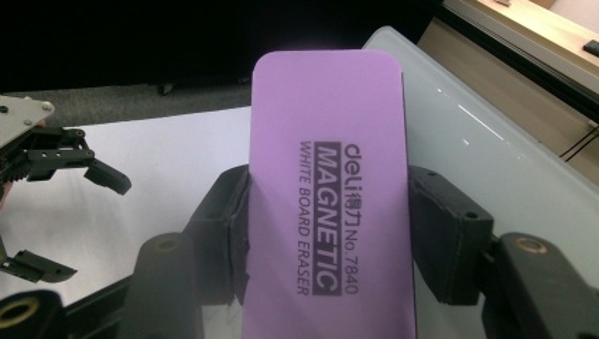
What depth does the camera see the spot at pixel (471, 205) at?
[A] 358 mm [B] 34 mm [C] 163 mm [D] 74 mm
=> D
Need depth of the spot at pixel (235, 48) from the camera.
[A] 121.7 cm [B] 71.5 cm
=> A
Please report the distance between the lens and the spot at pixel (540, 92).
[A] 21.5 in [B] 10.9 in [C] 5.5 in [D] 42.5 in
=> D
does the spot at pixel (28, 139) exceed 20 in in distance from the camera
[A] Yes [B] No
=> B
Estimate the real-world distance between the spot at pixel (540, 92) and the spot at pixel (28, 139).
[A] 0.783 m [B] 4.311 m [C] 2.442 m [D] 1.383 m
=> D
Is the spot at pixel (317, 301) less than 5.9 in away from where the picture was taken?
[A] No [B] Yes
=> B
